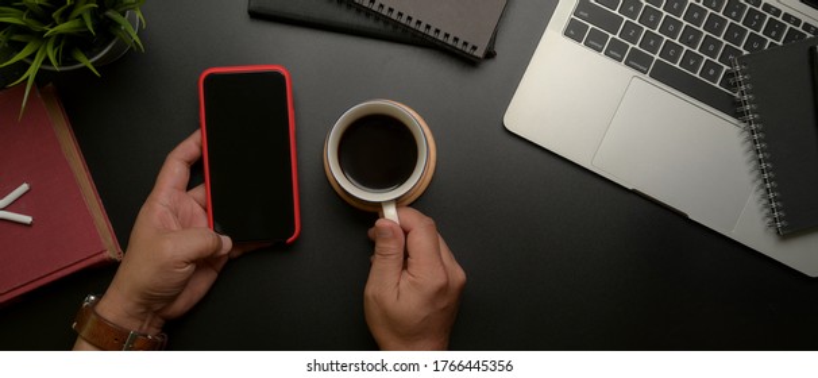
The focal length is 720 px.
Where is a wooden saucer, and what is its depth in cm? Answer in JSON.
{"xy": [406, 195], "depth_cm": 61.6}
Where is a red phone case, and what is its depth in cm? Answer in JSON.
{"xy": [290, 134], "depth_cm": 61.8}
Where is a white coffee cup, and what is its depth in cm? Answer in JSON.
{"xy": [379, 157], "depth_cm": 61.1}
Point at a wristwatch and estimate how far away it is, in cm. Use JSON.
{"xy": [112, 331], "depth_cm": 60.2}
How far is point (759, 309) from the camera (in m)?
0.643
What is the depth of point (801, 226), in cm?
60.5
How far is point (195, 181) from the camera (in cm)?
63.9
